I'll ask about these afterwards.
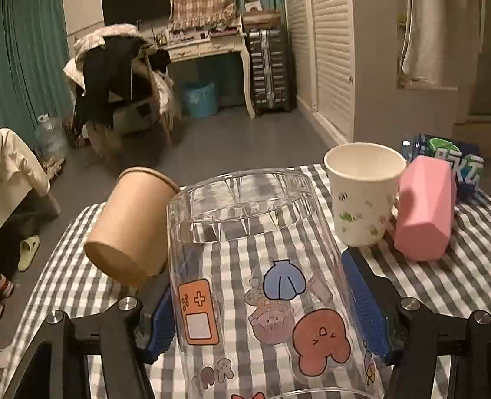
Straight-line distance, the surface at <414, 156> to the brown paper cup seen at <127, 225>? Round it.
They're about 12 inches apart.
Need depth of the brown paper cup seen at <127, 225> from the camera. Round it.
I'd estimate 8 inches.
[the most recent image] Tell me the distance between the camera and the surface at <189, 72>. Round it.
About 92 inches from the camera.
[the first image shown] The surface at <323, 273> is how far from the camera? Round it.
It's 3 inches away.
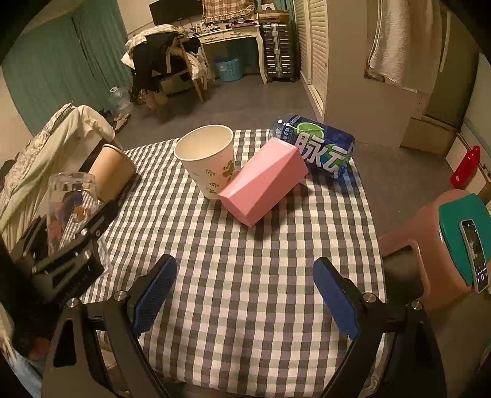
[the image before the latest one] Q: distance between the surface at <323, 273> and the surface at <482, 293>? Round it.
About 8 inches, straight-line.
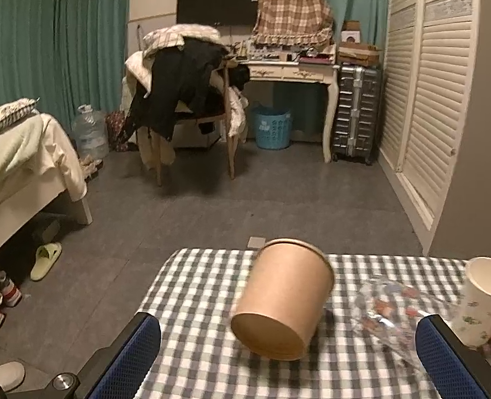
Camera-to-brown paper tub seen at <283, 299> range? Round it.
That's 10 inches.
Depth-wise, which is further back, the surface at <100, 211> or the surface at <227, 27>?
The surface at <227, 27>, I'd say.
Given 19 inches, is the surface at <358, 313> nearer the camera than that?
yes
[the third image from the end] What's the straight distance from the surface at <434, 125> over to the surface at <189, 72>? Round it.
Roughly 85 inches.
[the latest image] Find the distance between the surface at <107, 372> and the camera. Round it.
It's 3 inches away.
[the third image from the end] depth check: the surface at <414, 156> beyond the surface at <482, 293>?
yes
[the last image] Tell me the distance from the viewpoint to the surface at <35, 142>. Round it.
Roughly 40 inches.
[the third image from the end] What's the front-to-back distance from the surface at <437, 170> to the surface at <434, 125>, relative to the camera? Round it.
Around 33 inches deeper.
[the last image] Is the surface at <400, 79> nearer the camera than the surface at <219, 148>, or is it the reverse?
The surface at <400, 79> is the nearer one.
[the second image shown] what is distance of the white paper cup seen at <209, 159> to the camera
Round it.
8 inches.
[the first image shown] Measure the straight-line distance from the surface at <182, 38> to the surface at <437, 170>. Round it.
Around 89 inches, point to point.
